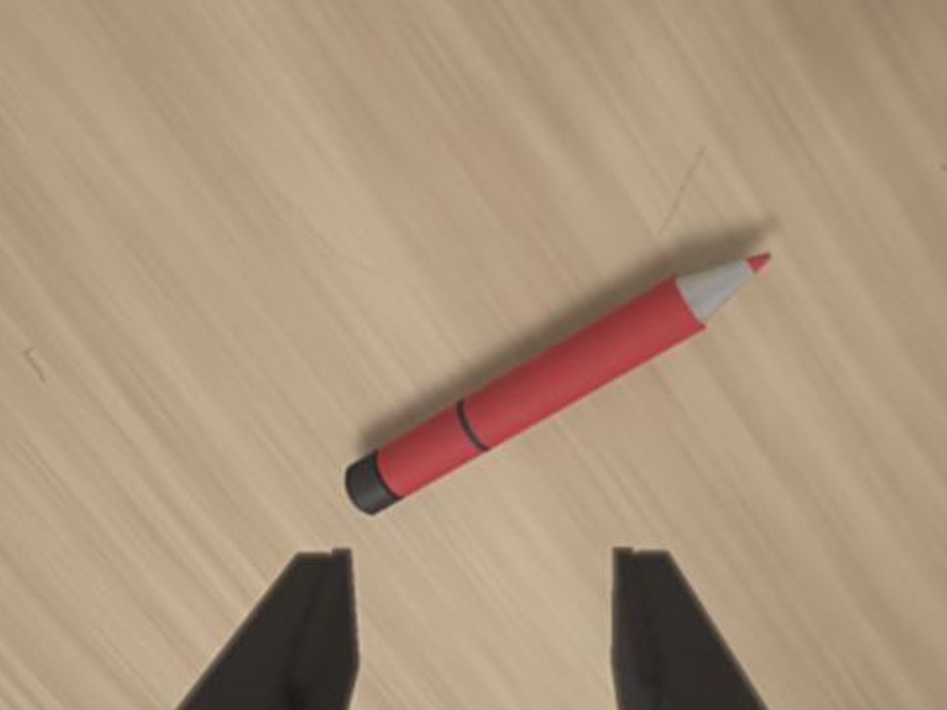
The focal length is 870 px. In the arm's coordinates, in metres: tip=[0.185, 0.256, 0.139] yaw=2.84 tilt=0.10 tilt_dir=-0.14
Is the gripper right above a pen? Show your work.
Pen: at (546, 383)
Going straight down, the gripper lands at: (530, 382)
Gap right in the image ≈ 0.003 m
Gap up in the image ≈ 0.000 m
Image right, in the arm's axes = (cos(yaw), sin(yaw)) = (cos(2.84), sin(2.84)) = (-0.955, 0.297)
Image up, in the arm's axes = (-sin(yaw), cos(yaw)) = (-0.297, -0.955)
Move = gap right × image right + gap up × image up = 0.003 × (-0.955, 0.297) + 0.000 × (-0.297, -0.955) = (-0.003, 0.001) m
Goal = tip + move = (0.185, 0.256) + (-0.003, 0.001) = (0.182, 0.257) m
Length of the move = √((-0.003)² + 0.001²) = 0.003 m
Lined up (within 0.02 m)? 0.003 < 0.02, so yes
